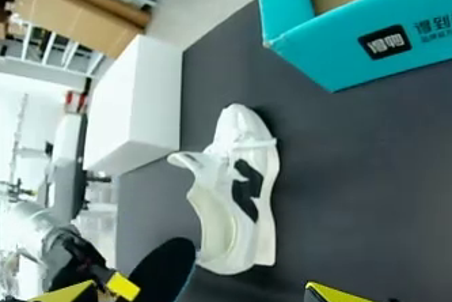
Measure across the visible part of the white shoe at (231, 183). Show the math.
True span ≈ 24.4 cm
Endpoints: (215, 129), (257, 265)
Span in pixels = sqrt((257 - 215)^2 + (265 - 129)^2) = 142 px
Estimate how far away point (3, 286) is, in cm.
138.3
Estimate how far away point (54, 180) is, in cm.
222.4
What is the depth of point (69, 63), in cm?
435.9
